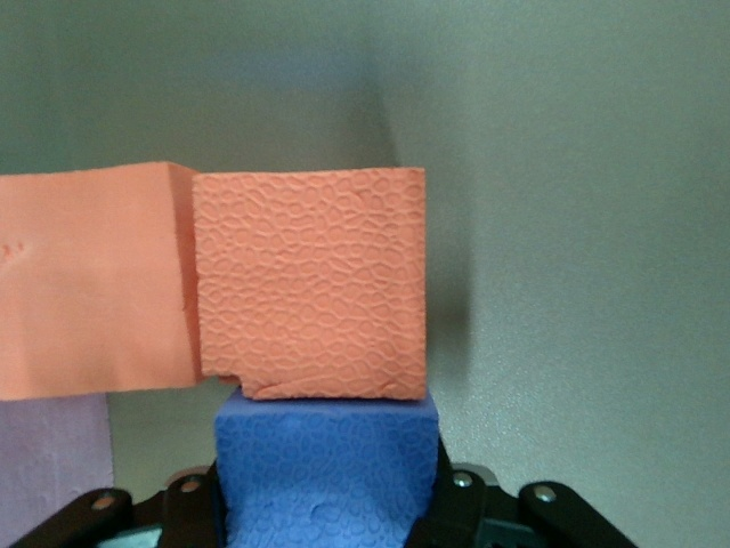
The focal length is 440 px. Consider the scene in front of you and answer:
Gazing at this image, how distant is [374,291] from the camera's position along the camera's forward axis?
0.365 ft

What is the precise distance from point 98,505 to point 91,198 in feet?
0.250

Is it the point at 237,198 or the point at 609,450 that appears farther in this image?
the point at 609,450

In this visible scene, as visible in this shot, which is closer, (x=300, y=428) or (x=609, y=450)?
(x=300, y=428)

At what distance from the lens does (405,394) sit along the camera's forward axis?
0.369ft

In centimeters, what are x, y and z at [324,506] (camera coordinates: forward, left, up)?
(11.1, 1.1, -5.8)

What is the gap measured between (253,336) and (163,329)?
0.025 m

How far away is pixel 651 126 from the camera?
6.43 inches

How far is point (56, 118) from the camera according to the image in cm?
17.7

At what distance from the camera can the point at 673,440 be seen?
0.172 m

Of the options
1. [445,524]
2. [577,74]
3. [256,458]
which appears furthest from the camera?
[577,74]

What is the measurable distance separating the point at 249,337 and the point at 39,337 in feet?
0.193

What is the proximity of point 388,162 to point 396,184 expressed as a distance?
6.4 cm

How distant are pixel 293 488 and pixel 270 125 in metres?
0.129

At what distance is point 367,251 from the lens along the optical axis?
11.1 centimetres

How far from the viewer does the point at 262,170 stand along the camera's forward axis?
17.3cm

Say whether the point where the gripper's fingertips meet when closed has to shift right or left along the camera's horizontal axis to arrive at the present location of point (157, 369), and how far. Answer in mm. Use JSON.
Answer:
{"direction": "left", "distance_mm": 45}

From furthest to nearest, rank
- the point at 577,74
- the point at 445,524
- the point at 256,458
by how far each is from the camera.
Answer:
the point at 577,74 → the point at 256,458 → the point at 445,524

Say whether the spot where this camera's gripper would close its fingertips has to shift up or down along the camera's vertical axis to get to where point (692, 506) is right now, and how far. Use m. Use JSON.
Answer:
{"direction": "down", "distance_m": 0.031}

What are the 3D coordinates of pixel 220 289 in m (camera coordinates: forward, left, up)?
(0.114, 0.038, -0.004)

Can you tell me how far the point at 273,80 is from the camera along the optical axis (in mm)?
170

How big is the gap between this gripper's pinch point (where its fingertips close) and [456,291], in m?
0.071

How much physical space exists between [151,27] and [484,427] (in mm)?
206

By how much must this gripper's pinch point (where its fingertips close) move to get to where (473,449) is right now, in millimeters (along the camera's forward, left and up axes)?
(13, -53, -10)

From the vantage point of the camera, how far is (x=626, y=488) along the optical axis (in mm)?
174

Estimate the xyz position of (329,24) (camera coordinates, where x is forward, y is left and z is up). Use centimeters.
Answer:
(16.7, 1.5, 9.6)

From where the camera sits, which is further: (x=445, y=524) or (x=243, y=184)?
(x=243, y=184)
